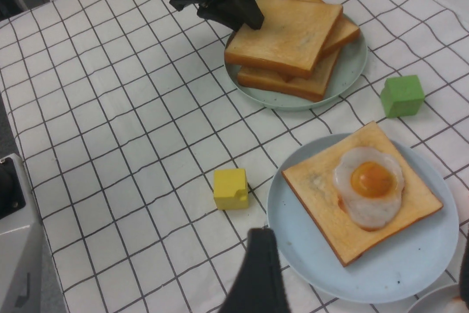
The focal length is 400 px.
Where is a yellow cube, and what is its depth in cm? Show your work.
Location: (230, 182)
Opposite edges: (229, 169), (231, 209)
Apparent size = sqrt((231 - 229)^2 + (209 - 169)^2) = 40 px
Physical size: about 4.5 cm
Distance from the camera = focal length * physical size / apparent size = 400 * 4.5 / 40 = 45.0 cm
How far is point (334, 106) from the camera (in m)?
0.51
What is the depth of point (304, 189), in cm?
43.2
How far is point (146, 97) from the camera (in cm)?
56.2
